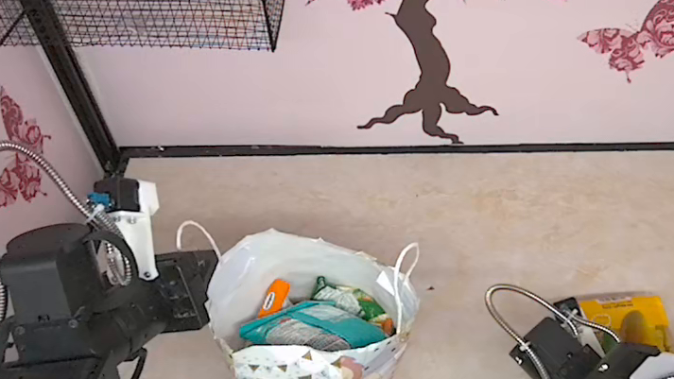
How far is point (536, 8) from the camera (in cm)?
107.5
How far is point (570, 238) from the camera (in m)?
1.12
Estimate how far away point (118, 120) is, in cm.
127.4
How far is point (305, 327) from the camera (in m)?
0.80
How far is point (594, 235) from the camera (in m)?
1.12
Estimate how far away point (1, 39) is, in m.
0.88
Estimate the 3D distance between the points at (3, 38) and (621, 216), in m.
0.94
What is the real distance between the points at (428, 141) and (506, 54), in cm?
21.4
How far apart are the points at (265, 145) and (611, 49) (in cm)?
63.5
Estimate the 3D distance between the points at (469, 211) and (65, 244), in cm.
73.9
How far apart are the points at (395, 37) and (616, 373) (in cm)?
67.3
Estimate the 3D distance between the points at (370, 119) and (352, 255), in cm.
50.3
